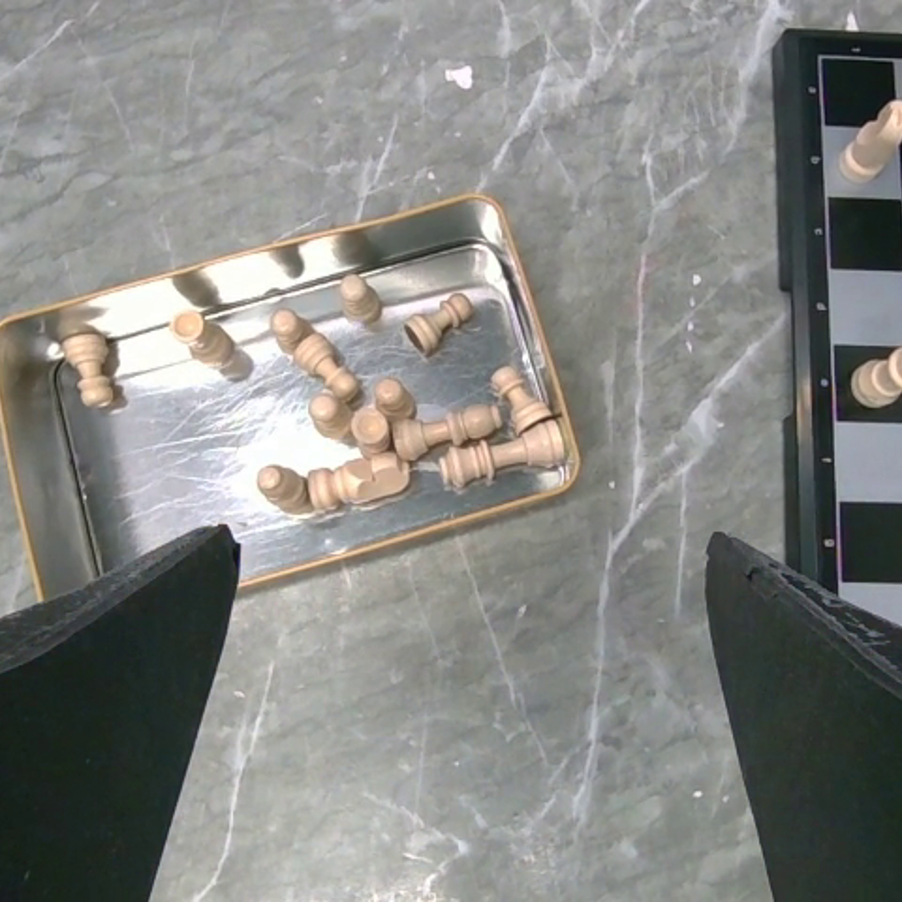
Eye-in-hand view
Only counting the approach direction, the tin seen at (19,404) is forward of the fingertip plane by 0.119 m.
For alignment with the tin seen at (19,404), the direction of travel is left.
